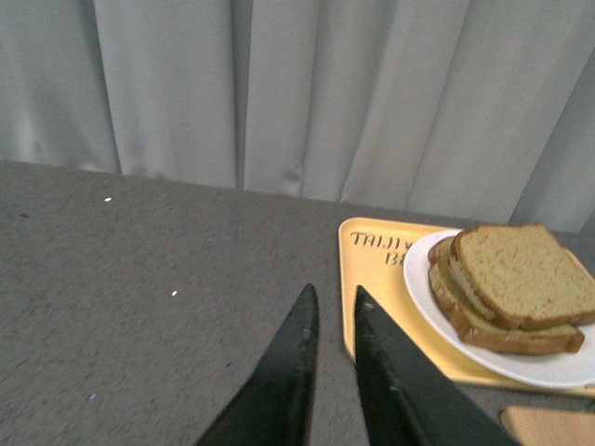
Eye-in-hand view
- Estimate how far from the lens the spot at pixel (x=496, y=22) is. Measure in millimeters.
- 399 mm
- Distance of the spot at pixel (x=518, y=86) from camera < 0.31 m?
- no
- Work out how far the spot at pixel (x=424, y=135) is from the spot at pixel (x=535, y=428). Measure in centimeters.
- 33.4 cm
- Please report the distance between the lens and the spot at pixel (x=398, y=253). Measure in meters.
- 0.470 m
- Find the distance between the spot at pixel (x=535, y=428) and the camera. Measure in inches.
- 11.5 in
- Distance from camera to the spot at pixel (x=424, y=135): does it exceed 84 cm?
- no
